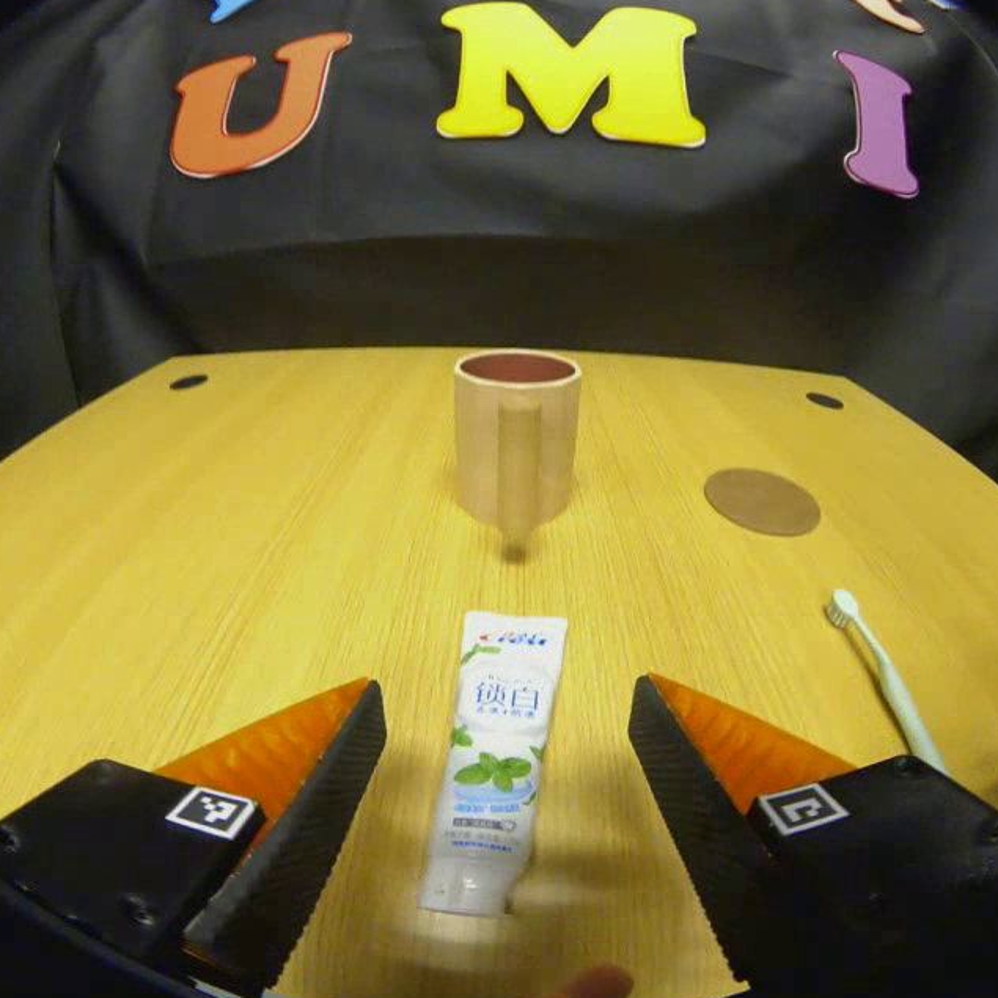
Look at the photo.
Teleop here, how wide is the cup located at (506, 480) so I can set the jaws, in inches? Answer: approx. 3 inches
